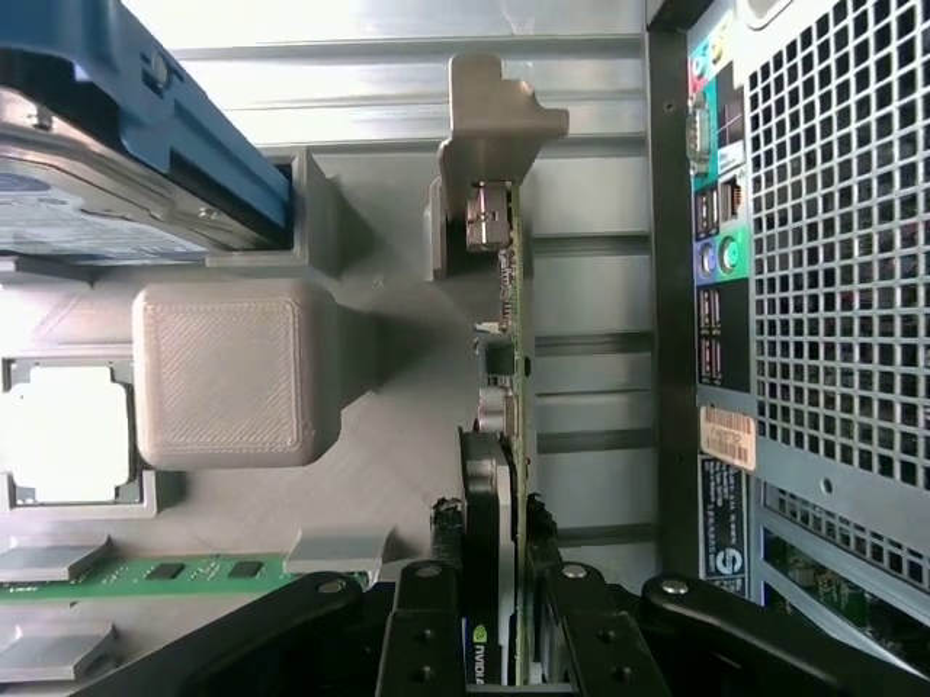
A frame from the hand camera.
gripper aperture needed for the grey block seen at 237,356?
about 3.0 cm
